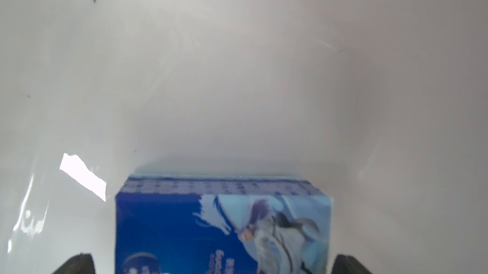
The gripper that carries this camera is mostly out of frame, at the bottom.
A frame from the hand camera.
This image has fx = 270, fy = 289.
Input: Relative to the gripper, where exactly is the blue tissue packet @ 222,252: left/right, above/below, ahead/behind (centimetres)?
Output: 0.2 centimeters to the right, 0.7 centimeters up, 0.1 centimeters forward
